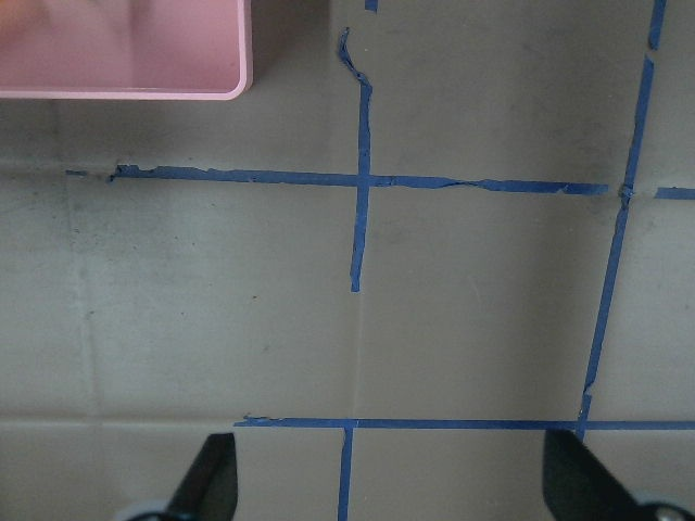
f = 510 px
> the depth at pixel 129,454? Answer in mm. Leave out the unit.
499
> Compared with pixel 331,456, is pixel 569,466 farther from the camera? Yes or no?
no
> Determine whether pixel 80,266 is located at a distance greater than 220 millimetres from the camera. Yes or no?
yes
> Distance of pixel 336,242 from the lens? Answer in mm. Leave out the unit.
452
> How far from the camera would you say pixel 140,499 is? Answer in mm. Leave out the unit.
514
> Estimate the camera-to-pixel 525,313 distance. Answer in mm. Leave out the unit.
480
